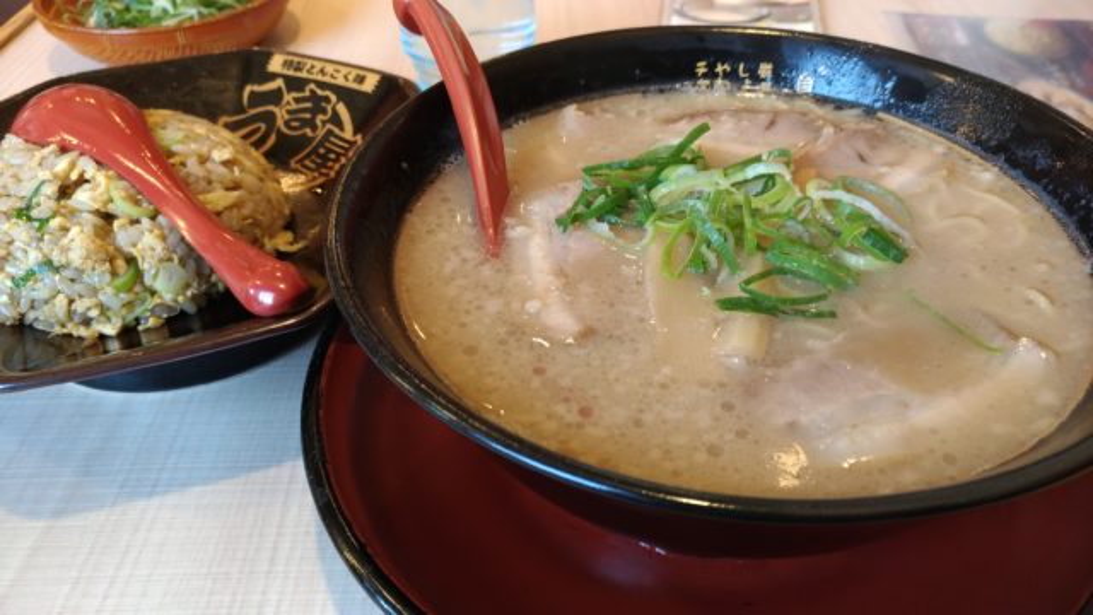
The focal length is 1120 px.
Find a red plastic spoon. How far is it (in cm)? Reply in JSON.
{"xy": [157, 183], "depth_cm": 37.3}
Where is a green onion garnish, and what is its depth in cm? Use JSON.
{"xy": [747, 219], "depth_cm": 33.3}
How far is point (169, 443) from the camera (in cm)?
35.2
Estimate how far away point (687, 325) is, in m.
0.322
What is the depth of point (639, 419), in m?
0.299
